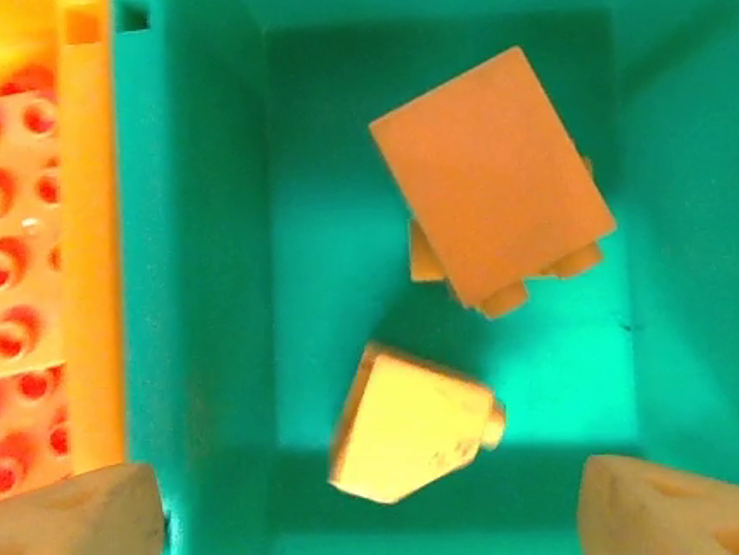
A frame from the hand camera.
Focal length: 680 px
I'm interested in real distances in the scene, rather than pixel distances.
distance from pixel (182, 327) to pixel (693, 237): 0.105 m.
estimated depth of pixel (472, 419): 0.157 m.
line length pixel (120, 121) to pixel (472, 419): 0.099 m.
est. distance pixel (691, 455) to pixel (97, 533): 0.127 m.
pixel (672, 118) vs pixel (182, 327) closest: Pixel (182, 327).
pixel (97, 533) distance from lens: 0.076 m.
